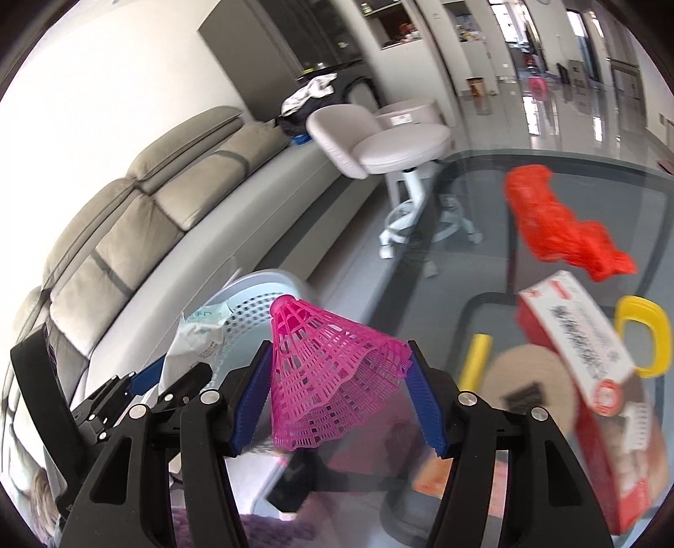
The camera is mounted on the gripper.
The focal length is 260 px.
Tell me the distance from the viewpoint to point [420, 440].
About 162 millimeters
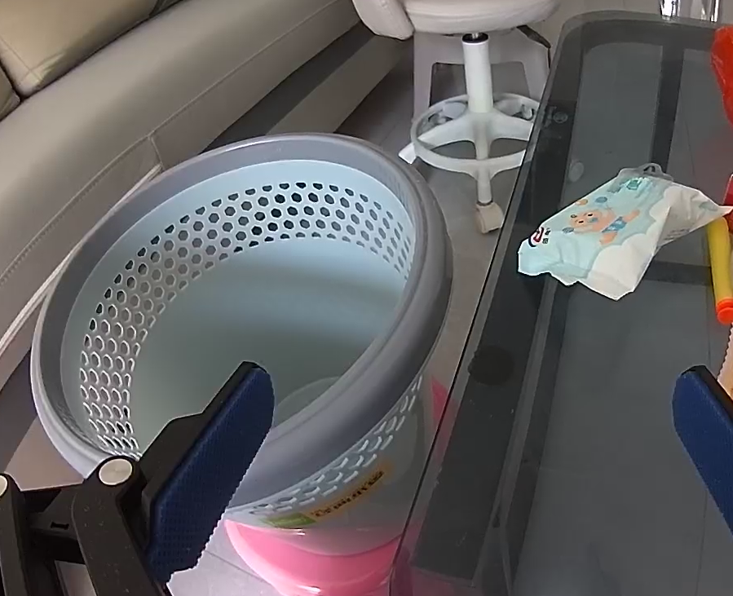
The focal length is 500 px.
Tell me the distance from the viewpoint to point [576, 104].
About 350 millimeters
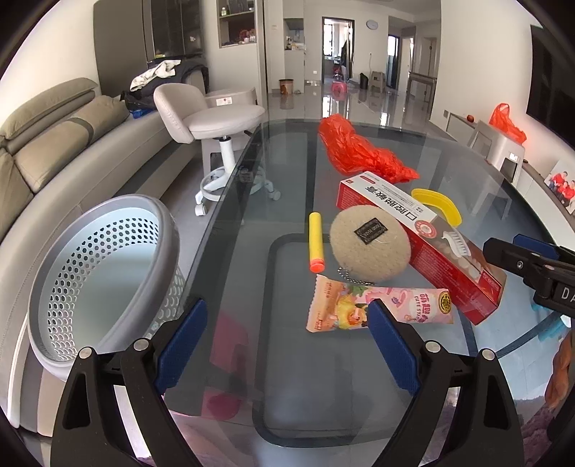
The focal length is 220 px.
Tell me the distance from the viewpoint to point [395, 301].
About 148 millimeters
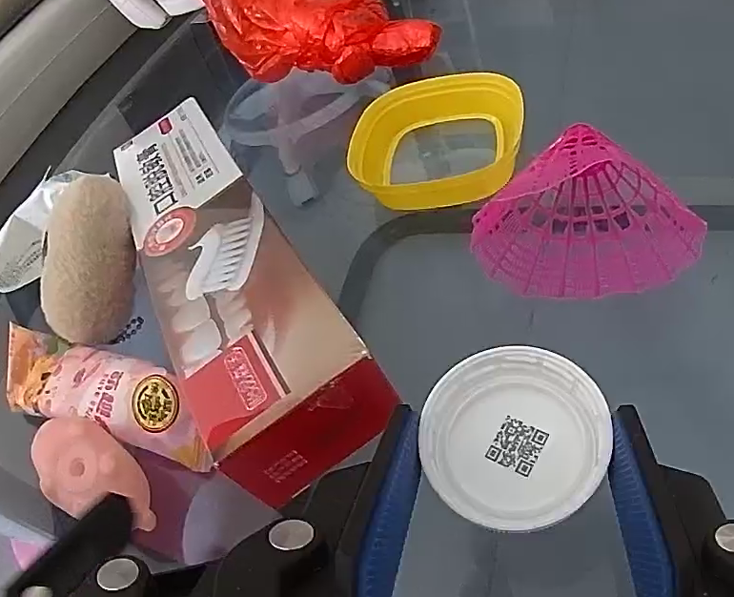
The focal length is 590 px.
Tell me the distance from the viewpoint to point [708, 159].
About 200 millimeters
